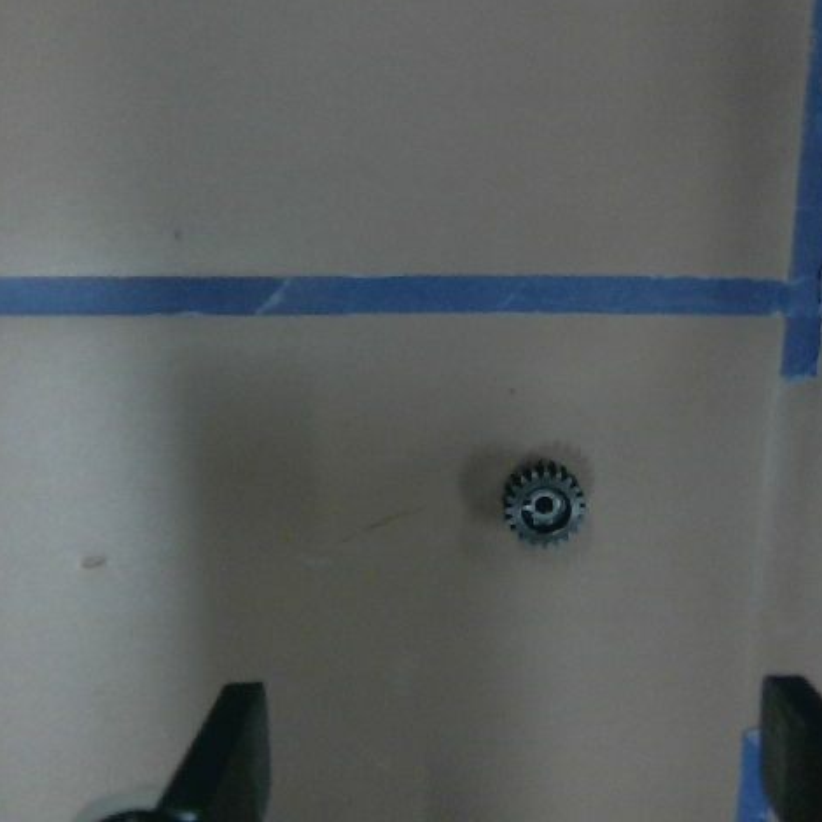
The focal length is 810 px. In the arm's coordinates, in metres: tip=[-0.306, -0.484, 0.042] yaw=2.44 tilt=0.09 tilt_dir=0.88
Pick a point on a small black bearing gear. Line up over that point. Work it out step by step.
Small black bearing gear: pixel (543, 499)
Going straight down, the gripper lands at: (492, 588)
Error right in the picture ≈ 0.012 m
Error up in the picture ≈ 0.025 m
Picture right, in the arm's axes = (cos(yaw), sin(yaw)) = (cos(2.44), sin(2.44)) = (-0.764, 0.645)
Picture up, in the arm's axes = (-sin(yaw), cos(yaw)) = (-0.645, -0.764)
Move = error right × picture right + error up × picture up = 0.012 × (-0.764, 0.645) + 0.025 × (-0.645, -0.764) = (-0.025, -0.011) m
Target = tip + move = (-0.306, -0.484) + (-0.025, -0.011) = (-0.331, -0.495) m
Length of the move = √((-0.025)² + (-0.011)²) = 0.027 m
Lined up before moving (within 0.02 m)? 0.027 ≥ 0.02, so no
